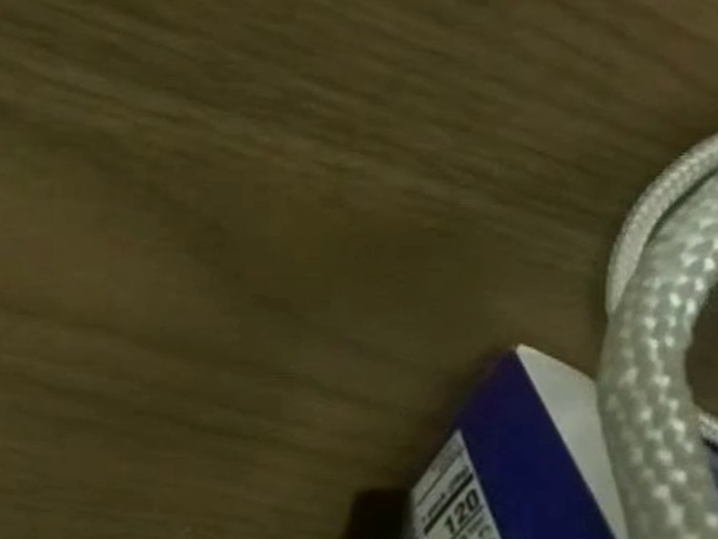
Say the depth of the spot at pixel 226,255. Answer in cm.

26.0 cm

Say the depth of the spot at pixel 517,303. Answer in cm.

27.6 cm

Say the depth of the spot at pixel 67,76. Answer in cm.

23.9 cm

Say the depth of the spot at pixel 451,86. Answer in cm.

25.0 cm

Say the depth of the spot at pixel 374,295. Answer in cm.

26.9 cm

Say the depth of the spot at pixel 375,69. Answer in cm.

24.6 cm

